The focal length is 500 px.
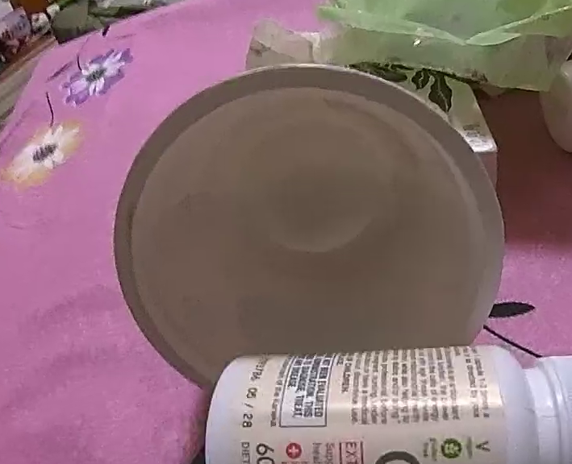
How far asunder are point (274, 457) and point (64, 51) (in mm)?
454

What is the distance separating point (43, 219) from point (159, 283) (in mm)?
168

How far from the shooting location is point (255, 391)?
95 millimetres

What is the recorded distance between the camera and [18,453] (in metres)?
0.155

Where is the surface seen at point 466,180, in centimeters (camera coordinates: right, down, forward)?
(3.9, -1.2, 10.3)

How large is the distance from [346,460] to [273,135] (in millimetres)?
70

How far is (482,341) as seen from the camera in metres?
0.139

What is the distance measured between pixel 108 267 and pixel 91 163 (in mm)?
97

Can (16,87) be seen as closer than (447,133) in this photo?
No

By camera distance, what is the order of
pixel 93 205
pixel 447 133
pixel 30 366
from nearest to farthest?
pixel 447 133 < pixel 30 366 < pixel 93 205

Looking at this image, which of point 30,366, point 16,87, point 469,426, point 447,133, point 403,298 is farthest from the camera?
point 16,87

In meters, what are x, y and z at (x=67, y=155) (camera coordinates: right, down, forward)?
(-0.143, -0.052, 0.296)

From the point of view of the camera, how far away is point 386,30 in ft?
0.617

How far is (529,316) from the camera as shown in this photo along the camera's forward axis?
139 millimetres

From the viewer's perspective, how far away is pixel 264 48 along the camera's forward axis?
22.9cm

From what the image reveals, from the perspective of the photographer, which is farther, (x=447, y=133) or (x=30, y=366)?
(x=30, y=366)

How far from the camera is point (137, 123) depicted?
294mm

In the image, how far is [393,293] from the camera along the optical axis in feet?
0.418

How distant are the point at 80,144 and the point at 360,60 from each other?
19.2 cm

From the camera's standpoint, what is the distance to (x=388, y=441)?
8.1 cm

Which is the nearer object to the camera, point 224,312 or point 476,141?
point 224,312

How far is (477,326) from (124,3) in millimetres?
1573

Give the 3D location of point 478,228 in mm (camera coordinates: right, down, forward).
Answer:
(44, -1, 108)
